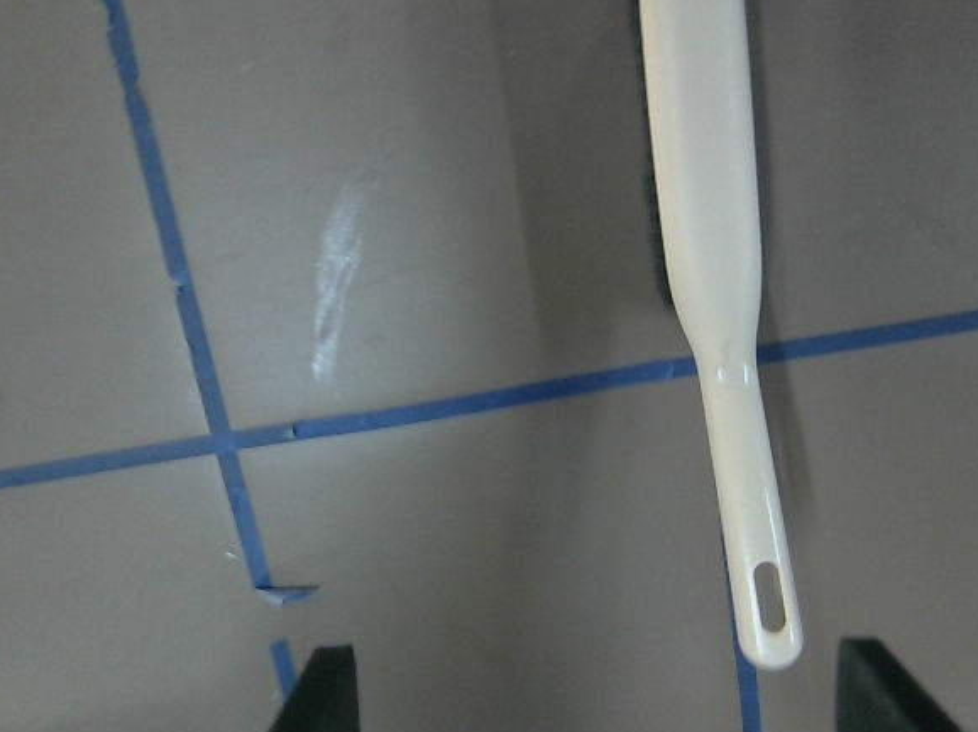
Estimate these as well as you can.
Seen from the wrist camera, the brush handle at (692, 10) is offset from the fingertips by 4 cm to the right.
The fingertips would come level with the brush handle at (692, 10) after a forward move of 11 cm.
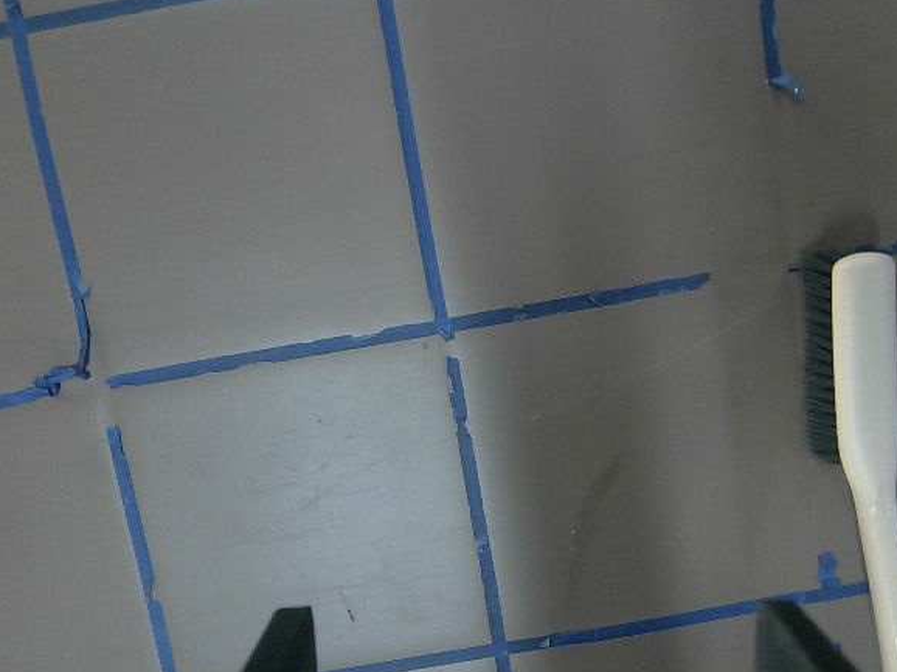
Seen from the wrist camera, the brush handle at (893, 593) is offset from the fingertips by 26 cm to the right.
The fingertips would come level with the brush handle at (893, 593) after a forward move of 30 cm.
